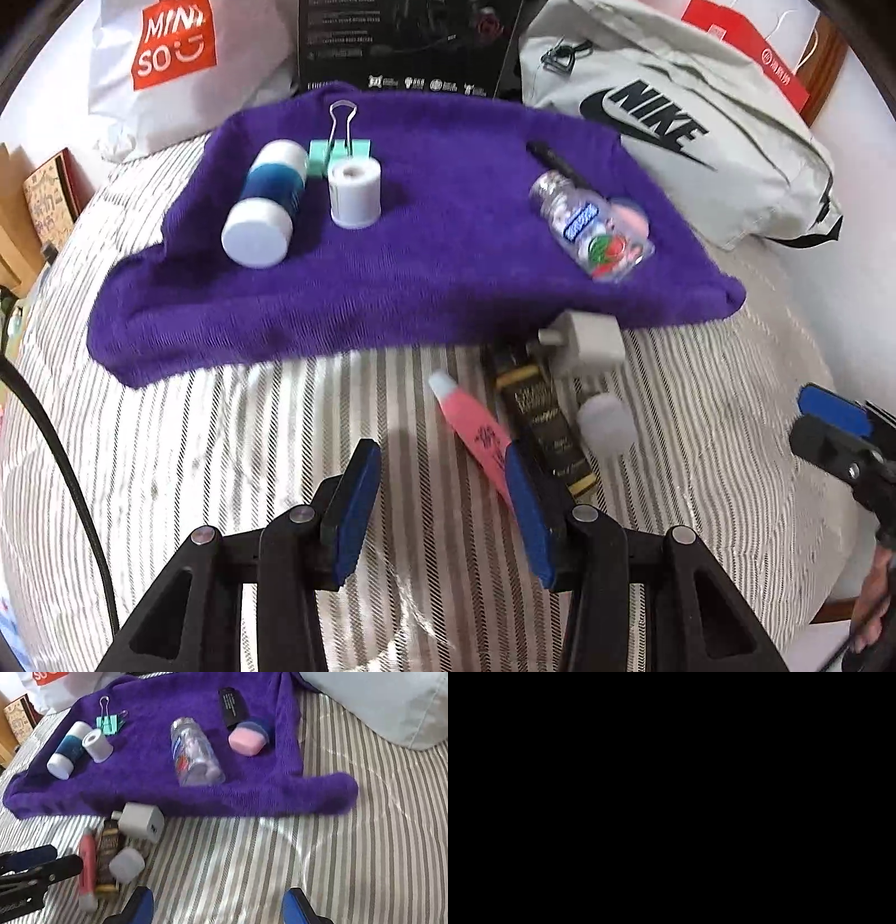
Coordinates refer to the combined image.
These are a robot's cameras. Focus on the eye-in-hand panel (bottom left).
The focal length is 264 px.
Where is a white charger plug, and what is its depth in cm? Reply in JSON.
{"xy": [139, 821], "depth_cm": 20.8}
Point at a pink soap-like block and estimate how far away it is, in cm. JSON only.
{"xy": [247, 742], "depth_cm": 23.3}
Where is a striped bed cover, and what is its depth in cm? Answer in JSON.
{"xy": [364, 876], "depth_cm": 16.9}
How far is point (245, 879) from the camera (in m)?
0.190
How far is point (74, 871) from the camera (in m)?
0.199
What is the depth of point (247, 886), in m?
0.187
